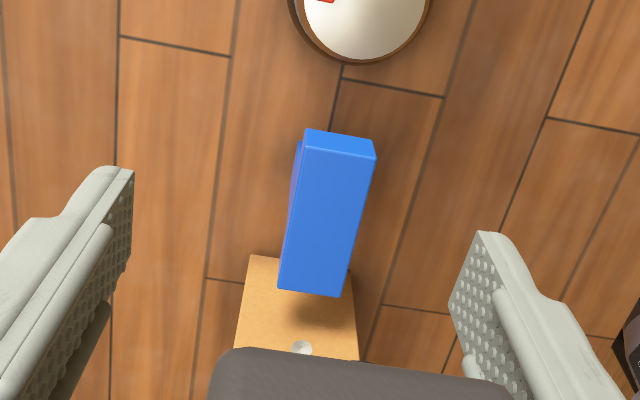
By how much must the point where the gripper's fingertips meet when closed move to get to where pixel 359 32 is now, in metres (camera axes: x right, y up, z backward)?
(0.033, 0.130, -0.230)

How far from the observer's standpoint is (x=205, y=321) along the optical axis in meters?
0.573

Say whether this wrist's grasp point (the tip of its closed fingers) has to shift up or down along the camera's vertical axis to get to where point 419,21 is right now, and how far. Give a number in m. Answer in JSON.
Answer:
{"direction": "up", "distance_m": 0.138}

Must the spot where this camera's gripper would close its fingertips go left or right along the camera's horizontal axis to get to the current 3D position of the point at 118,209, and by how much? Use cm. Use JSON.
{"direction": "left", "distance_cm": 4.5}

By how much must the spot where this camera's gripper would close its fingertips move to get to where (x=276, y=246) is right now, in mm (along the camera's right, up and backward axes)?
(-37, -33, -373)

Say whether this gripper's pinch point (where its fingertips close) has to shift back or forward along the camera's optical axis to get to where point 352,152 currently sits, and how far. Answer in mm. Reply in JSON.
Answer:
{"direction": "forward", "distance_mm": 212}

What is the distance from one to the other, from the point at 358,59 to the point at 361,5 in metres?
0.039

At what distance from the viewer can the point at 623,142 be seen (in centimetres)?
48.4

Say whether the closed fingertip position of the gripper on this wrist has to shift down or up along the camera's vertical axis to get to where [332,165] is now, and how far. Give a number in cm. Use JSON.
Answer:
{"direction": "up", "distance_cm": 3.5}

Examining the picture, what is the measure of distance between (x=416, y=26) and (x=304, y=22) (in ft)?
0.261

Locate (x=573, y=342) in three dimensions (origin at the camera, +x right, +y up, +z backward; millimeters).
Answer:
(54, -31, -118)

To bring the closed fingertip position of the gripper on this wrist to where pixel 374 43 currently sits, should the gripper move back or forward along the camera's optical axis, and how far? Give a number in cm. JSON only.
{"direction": "forward", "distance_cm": 23.5}

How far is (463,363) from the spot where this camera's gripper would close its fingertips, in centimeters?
5.4

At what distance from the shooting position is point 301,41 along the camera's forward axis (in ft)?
1.444

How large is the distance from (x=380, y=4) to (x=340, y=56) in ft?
0.153

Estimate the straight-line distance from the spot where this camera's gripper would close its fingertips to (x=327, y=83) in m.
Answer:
0.318

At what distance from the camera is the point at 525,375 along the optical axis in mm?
112

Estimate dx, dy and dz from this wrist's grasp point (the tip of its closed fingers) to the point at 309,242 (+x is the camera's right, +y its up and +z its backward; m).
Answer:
(-0.003, -0.019, -0.242)

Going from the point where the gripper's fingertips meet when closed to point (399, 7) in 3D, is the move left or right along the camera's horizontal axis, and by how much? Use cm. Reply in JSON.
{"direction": "right", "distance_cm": 6.0}

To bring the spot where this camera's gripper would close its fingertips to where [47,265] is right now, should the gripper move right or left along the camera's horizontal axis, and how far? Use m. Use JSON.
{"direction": "left", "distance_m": 0.047}
